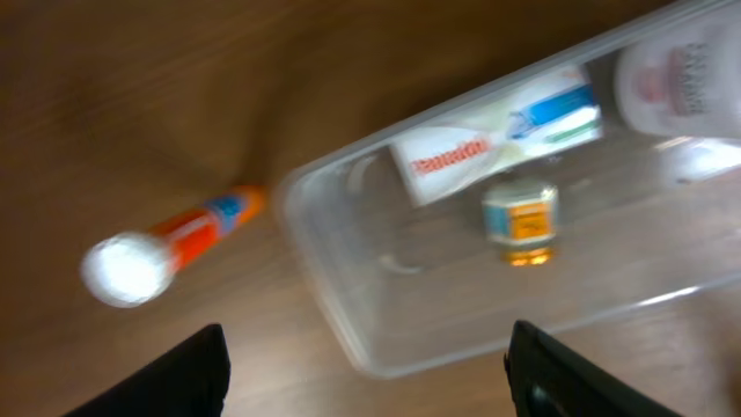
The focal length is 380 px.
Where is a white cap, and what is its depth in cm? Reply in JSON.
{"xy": [127, 262], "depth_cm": 17.7}
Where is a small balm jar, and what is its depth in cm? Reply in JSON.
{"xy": [521, 200], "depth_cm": 24.1}
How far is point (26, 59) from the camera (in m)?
0.298
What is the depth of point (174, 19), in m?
0.276
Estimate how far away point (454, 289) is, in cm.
30.9
